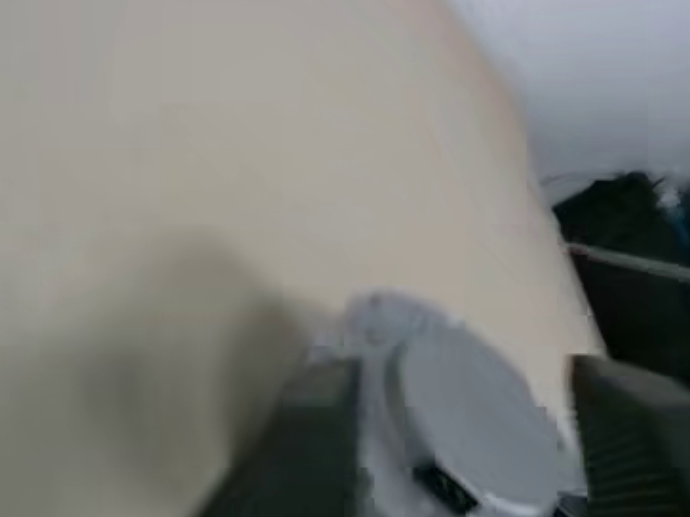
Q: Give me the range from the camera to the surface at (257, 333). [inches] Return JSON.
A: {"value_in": 9.0}
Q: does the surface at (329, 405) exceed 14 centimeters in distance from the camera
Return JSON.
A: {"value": false}
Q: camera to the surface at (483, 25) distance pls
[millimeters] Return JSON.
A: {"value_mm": 732}
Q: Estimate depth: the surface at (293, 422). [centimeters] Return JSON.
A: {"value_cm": 7.7}
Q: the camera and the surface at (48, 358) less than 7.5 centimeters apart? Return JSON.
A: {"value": false}
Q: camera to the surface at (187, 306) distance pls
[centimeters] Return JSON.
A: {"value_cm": 20.6}
